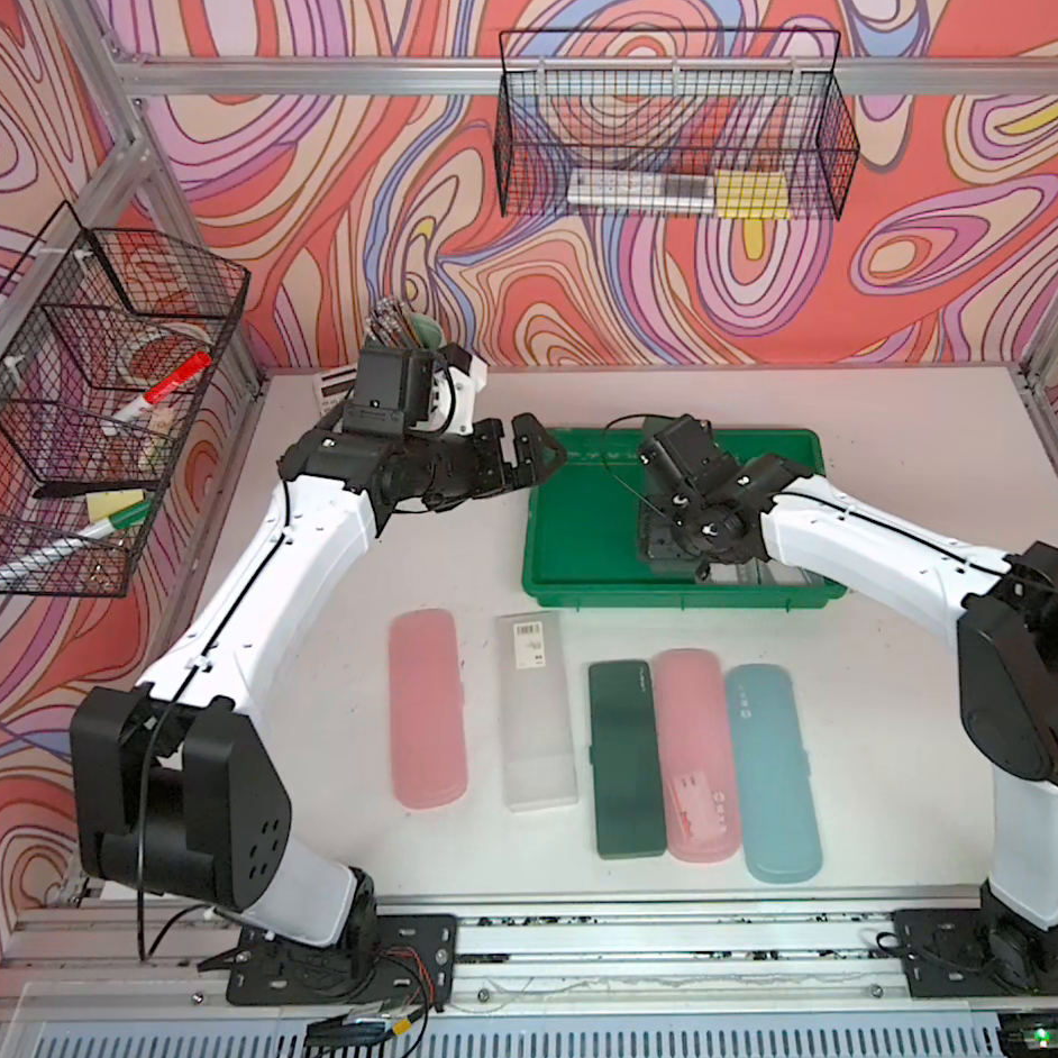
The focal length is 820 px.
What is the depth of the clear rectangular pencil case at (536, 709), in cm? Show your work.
Edges: (528, 609), (545, 809)
Actual span ≈ 21.3 cm
Apparent span = √((545 − 528)² + (809 − 609)²) = 201 px
Depth = focal length × actual span / apparent span = 820 × 21.3 / 201 = 86.9 cm
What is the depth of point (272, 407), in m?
1.192
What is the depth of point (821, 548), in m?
0.613
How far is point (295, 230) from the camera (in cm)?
108.7
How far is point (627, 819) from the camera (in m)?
0.811
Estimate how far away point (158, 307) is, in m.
1.014
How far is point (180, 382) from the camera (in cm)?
77.9
